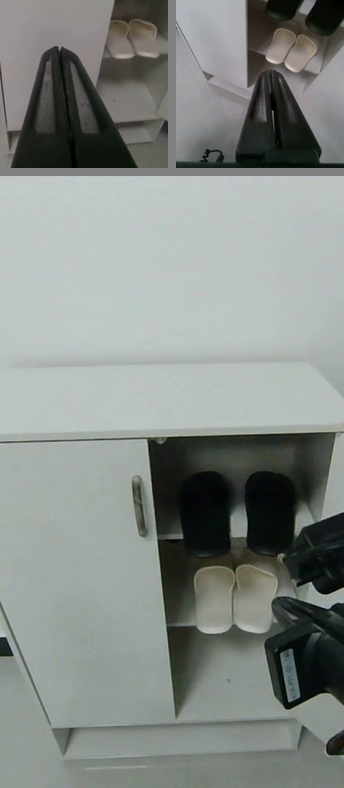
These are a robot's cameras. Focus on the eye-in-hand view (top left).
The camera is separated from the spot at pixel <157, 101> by 91.0 cm.
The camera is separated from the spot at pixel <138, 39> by 78.5 cm.
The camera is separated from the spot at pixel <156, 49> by 75.3 cm.
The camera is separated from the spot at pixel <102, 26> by 57.1 cm.
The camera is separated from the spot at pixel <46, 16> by 51.0 cm.
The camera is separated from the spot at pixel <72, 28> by 54.9 cm.
